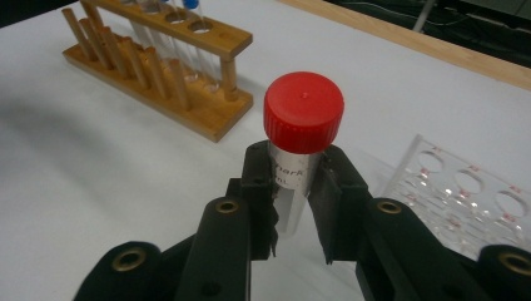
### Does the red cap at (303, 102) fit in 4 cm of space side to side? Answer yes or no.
yes

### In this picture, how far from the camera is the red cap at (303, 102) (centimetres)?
6.4 cm, roughly.

